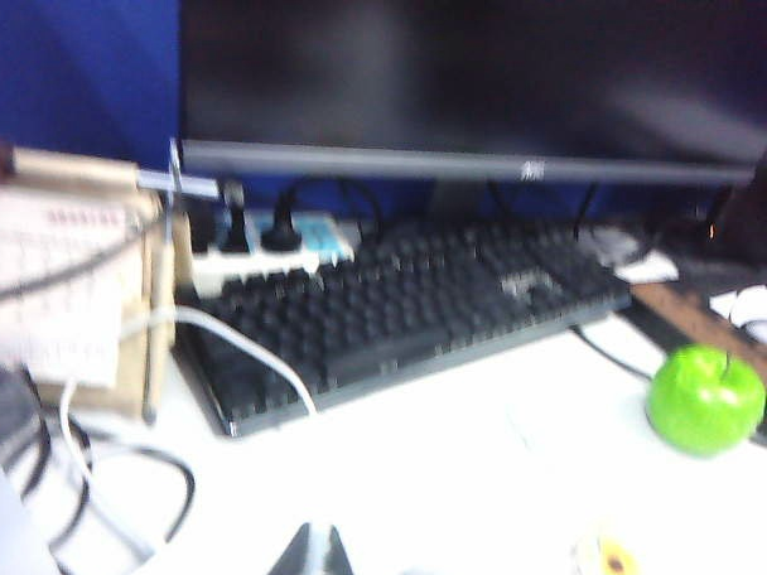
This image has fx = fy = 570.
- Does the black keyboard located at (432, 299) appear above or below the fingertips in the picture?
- The black keyboard located at (432, 299) appears above the fingertips in the picture.
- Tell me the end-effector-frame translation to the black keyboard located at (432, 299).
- It's 5.6 cm right, 16.0 cm down and 37.6 cm forward.
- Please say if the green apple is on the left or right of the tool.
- Going by the photo, right.
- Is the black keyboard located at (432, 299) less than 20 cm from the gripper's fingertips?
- No.
